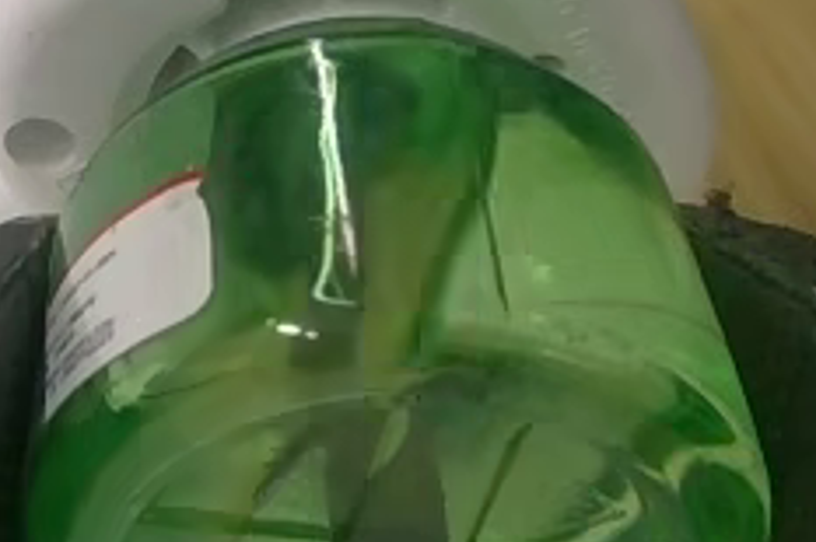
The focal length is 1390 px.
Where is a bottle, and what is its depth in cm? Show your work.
Pixel: (390, 351)
Endpoints: (47, 393), (744, 393)
Span in pixels = 744 - 47 = 697 px
Actual span ≈ 3.7 cm
Depth = focal length × actual span / span in pixels = 1390 × 3.7 / 697 = 7.4 cm
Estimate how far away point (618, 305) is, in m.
0.072
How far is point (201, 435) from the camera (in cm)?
7.0
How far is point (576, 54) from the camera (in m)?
0.097
